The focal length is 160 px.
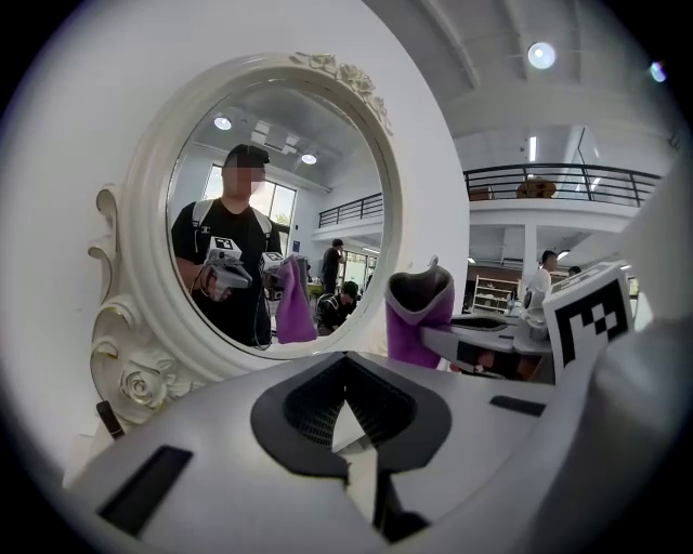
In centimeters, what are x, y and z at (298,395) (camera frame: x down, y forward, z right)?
(5.5, 6.3, -2.2)

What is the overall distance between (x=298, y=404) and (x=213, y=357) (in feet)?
0.584

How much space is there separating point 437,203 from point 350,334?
0.589 metres

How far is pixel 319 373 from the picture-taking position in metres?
0.078

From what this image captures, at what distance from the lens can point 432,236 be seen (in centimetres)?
54.3

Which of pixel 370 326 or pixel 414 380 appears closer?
pixel 414 380

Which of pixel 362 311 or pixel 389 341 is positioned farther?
pixel 362 311

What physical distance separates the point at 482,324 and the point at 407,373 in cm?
13.8

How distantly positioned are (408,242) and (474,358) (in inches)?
14.20

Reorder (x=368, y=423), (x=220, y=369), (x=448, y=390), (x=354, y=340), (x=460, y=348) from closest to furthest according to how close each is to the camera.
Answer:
(x=448, y=390) < (x=368, y=423) < (x=460, y=348) < (x=220, y=369) < (x=354, y=340)

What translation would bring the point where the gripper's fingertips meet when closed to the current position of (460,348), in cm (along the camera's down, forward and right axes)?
(1.0, 0.6, 9.0)

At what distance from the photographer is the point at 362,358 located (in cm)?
9.4

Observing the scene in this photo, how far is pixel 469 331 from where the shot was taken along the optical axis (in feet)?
0.401

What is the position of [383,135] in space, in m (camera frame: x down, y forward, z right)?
(-0.355, 0.337, 0.097)

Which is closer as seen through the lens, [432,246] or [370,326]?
[370,326]

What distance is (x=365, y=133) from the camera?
0.354 m

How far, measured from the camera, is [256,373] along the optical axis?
71 mm

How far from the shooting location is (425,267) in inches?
20.35

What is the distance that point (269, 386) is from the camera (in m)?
0.062

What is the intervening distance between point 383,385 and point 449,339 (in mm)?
95

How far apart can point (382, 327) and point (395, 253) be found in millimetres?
192

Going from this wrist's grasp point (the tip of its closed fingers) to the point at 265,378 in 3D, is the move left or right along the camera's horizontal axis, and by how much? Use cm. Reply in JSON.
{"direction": "left", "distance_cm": 4.8}

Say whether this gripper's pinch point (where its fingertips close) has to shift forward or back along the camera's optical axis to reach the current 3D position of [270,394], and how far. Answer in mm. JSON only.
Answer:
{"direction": "back", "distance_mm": 53}

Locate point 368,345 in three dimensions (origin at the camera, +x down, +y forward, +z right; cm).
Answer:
(17.3, 37.8, 5.5)

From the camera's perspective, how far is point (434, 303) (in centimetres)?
14.6

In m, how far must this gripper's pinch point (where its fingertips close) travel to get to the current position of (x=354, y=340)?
0.253

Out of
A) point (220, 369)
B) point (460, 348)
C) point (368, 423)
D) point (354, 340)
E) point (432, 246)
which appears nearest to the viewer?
point (368, 423)
